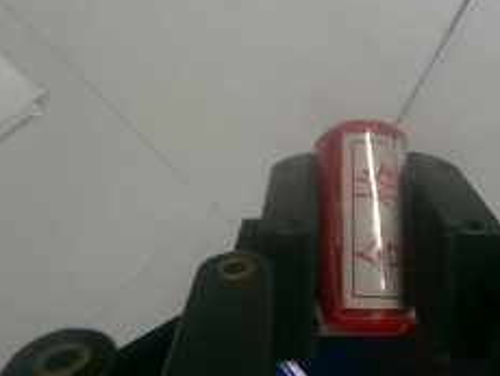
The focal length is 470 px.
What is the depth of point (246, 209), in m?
0.202
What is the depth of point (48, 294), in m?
0.185
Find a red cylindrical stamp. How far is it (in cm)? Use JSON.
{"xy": [359, 151], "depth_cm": 10.2}
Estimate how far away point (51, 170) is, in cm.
21.0
